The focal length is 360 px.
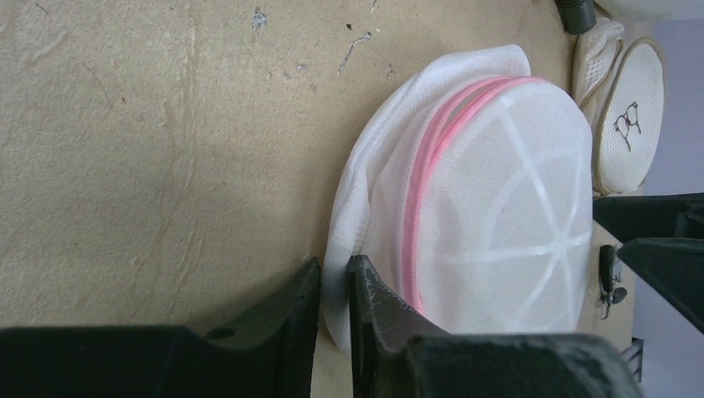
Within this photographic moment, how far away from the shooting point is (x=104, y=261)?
10.1 centimetres

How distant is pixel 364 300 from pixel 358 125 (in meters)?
0.09

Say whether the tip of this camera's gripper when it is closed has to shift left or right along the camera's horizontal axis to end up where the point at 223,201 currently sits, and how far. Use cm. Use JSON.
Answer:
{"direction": "left", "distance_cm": 3.9}

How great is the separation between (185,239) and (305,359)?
54 millimetres

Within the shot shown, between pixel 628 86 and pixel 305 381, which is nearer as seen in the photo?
pixel 305 381

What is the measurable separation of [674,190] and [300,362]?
2.391ft

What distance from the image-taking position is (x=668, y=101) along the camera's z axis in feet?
1.96

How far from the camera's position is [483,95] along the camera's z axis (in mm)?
142

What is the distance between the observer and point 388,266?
0.14m

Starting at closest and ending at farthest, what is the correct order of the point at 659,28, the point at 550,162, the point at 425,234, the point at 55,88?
the point at 55,88, the point at 425,234, the point at 550,162, the point at 659,28

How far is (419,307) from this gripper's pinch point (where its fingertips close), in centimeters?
3.7

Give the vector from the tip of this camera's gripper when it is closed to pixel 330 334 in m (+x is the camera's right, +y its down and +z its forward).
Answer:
(-0.004, 0.033, 0.008)

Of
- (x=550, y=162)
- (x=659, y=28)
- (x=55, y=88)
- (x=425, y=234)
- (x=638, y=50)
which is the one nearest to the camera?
(x=55, y=88)

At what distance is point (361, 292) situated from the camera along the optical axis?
107 millimetres

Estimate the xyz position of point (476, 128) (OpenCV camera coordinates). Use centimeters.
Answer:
(4.7, -2.9, 13.9)

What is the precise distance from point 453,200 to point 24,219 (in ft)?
0.43

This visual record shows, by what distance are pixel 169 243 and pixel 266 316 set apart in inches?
1.88

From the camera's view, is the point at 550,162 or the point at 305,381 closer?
the point at 305,381

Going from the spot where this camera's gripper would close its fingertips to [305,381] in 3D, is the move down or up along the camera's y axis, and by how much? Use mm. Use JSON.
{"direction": "down", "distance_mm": 26}

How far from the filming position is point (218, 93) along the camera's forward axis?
12.1cm

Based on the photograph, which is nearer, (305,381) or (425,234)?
(305,381)

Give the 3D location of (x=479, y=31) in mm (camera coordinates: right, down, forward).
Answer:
(80, -112, 232)

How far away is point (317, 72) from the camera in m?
0.15

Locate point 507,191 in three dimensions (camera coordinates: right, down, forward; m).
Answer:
(0.063, -0.004, 0.149)

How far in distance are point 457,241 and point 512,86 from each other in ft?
0.23

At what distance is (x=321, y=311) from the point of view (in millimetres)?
153

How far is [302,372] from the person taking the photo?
3.77 inches
